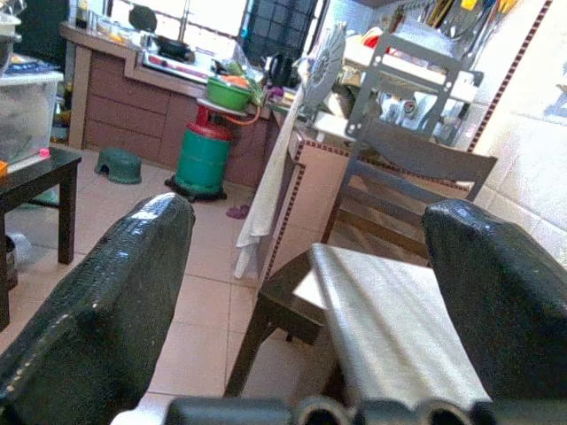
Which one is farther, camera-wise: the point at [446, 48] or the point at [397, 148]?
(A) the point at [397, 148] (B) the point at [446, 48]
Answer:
B
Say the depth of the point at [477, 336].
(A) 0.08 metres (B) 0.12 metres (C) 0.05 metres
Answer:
A
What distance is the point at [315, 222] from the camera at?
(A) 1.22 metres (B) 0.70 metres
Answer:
A
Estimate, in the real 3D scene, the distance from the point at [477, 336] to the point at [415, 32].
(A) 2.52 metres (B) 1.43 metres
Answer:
B
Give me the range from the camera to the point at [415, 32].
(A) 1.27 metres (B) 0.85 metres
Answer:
A
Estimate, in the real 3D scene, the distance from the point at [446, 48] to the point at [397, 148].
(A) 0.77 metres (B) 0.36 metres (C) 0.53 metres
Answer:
C
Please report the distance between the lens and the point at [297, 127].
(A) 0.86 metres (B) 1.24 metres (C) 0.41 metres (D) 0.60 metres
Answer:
B
